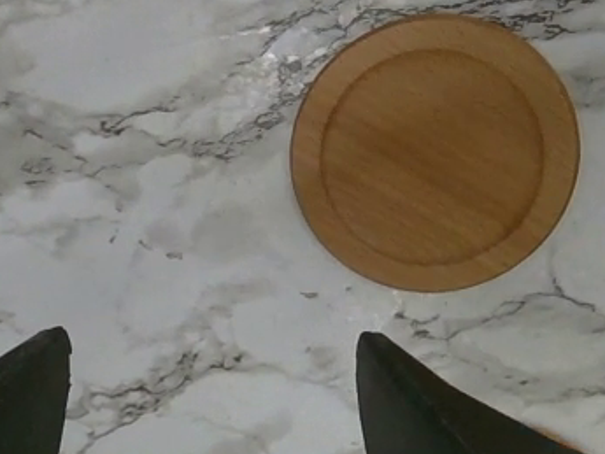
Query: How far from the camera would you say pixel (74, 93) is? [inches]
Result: 9.9 inches
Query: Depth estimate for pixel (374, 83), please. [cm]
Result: 22.5 centimetres
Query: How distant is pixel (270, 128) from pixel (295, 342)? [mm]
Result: 81 millimetres
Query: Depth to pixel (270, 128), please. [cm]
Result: 24.0 centimetres
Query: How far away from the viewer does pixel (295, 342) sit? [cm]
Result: 26.2 centimetres
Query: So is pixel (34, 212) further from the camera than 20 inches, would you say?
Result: No
